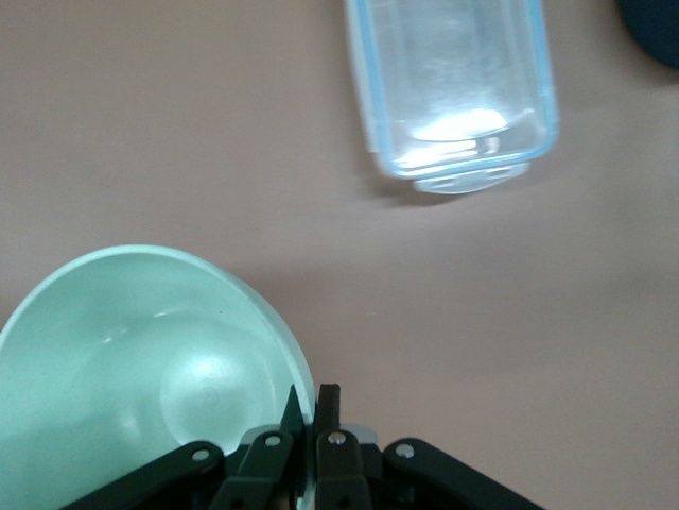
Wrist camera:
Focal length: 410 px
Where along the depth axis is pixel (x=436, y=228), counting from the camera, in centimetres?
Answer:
37.1 cm
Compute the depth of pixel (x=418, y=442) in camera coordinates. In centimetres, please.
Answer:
11.1 cm
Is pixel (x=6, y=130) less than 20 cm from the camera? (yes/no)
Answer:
no
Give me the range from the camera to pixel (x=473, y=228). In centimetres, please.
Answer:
37.1 cm
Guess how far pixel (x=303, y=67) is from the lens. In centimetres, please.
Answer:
36.2 cm
